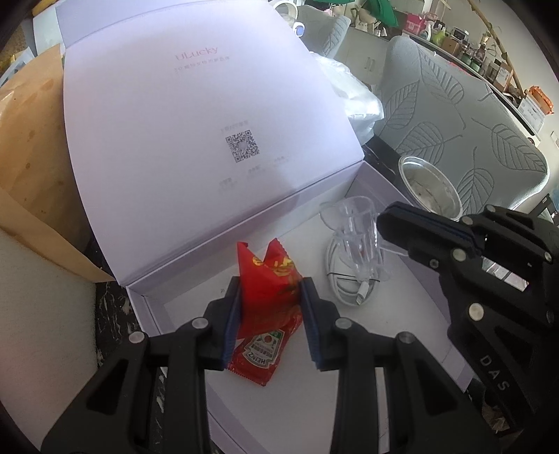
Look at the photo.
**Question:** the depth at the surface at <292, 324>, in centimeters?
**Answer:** ~15.1 cm

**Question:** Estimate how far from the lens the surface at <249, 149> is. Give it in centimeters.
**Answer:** ~13.9 cm

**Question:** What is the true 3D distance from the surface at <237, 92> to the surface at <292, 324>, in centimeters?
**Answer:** ~17.8 cm

